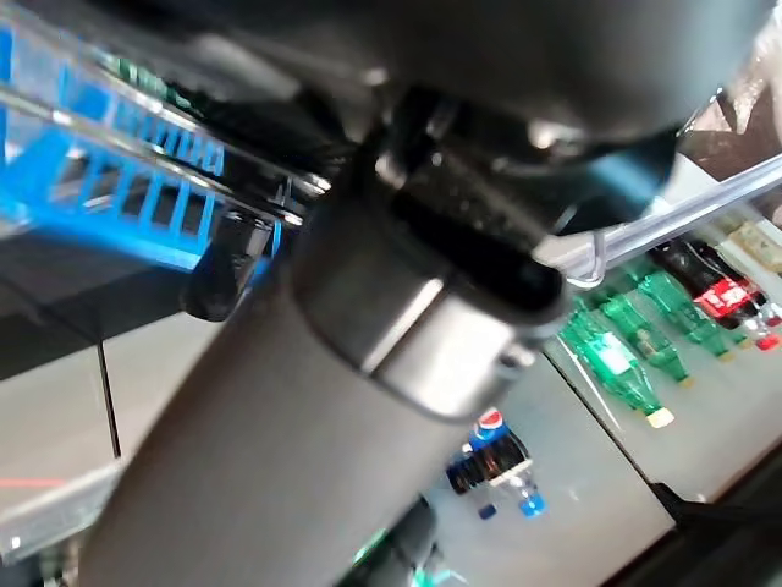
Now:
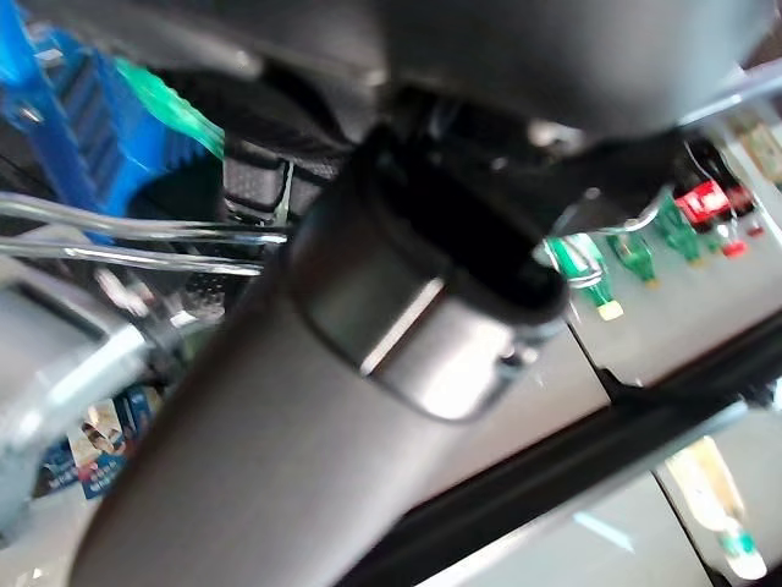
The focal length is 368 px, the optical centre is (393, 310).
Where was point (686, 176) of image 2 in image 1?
[696, 274]
